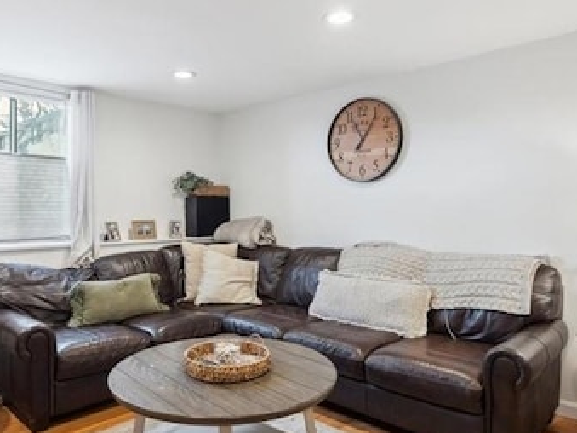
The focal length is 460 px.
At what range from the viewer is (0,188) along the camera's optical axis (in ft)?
11.2

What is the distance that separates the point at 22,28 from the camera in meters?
2.47

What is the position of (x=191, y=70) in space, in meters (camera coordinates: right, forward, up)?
(-0.73, 3.34, 1.09)

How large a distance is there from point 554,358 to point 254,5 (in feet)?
7.95

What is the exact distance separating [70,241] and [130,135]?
1.11m

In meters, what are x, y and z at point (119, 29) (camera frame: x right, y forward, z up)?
(-0.97, 2.54, 1.07)

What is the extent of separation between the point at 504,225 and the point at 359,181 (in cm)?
113

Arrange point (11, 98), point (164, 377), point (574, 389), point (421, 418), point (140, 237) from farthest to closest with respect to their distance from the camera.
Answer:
point (140, 237) > point (11, 98) > point (574, 389) > point (421, 418) > point (164, 377)

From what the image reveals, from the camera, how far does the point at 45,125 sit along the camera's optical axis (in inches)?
146

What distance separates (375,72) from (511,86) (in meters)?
0.96

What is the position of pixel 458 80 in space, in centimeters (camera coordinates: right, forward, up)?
(119, 329, 96)

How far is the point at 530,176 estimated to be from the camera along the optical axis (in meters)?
3.01

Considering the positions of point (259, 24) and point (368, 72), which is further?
point (368, 72)

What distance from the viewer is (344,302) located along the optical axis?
315 cm

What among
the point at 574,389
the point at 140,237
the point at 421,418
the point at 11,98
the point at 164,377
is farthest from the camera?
the point at 140,237

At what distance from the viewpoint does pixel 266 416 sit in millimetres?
1692

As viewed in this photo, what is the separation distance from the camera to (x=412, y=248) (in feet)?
11.2

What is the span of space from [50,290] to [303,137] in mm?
2443

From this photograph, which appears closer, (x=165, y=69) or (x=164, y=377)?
(x=164, y=377)

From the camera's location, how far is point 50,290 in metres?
3.10

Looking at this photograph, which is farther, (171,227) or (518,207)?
(171,227)

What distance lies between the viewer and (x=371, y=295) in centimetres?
305

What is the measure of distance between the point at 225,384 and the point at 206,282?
189cm
